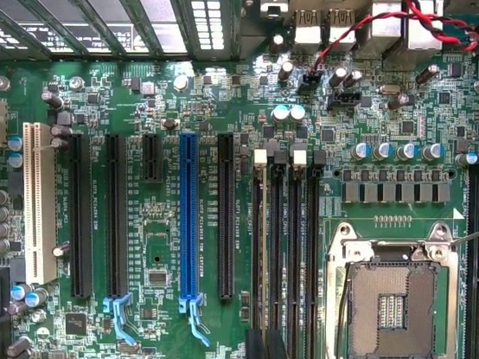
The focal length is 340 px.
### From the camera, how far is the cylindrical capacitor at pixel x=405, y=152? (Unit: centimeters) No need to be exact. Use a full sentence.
The depth of the cylindrical capacitor at pixel x=405, y=152 is 19 cm.

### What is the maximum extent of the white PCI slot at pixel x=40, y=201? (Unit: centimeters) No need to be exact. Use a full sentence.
The overall length of the white PCI slot at pixel x=40, y=201 works out to 9 cm.

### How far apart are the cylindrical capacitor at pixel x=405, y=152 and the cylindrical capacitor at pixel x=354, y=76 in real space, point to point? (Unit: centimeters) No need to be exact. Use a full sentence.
The real-world distance between the cylindrical capacitor at pixel x=405, y=152 and the cylindrical capacitor at pixel x=354, y=76 is approximately 5 cm.

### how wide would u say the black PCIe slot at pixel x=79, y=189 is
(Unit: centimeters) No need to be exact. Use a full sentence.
The real-world width of the black PCIe slot at pixel x=79, y=189 is close to 1 cm.

